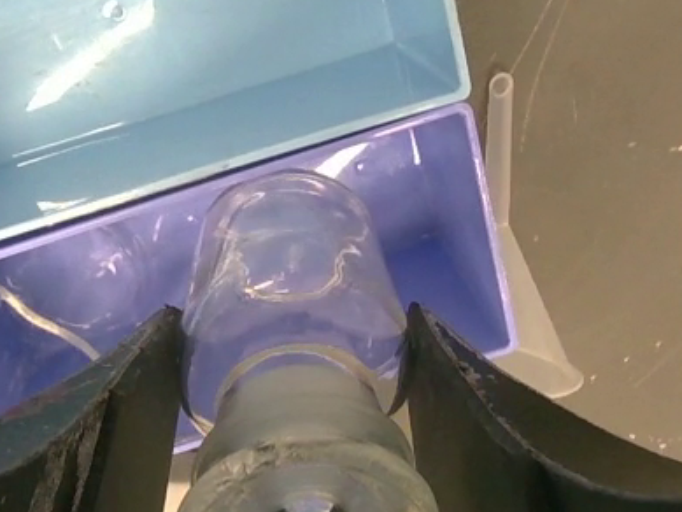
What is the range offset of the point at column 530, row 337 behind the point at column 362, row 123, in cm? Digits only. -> 12.8
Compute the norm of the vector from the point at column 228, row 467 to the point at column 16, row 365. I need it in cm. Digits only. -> 16.9
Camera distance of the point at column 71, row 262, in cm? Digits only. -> 23.5
